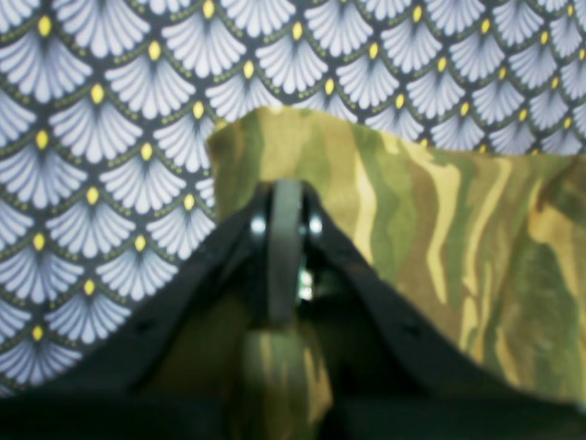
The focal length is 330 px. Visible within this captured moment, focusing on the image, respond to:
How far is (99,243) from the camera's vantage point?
136 mm

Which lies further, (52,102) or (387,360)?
(52,102)

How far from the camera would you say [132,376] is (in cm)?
5.2

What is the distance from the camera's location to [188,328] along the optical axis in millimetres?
66

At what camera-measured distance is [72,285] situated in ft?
0.442

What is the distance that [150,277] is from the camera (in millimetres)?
145

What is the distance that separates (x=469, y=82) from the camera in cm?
18.0

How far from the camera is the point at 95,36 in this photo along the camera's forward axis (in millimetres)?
125

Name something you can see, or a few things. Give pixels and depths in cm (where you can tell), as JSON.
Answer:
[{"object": "T-shirt", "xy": [491, 244]}, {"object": "tablecloth", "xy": [33, 184], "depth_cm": 12.5}]

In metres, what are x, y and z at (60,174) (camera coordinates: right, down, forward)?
(-0.093, -0.018, 0.127)

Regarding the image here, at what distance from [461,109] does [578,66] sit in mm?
86

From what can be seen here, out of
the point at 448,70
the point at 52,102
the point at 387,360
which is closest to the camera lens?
the point at 387,360

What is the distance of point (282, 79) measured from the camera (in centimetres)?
15.1

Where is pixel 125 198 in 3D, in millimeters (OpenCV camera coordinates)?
(-71, -9, 137)

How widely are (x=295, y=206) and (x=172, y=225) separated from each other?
6.8 centimetres

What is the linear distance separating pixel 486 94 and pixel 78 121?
0.655ft

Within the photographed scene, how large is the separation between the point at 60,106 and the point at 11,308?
0.279ft

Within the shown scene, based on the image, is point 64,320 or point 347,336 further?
point 64,320
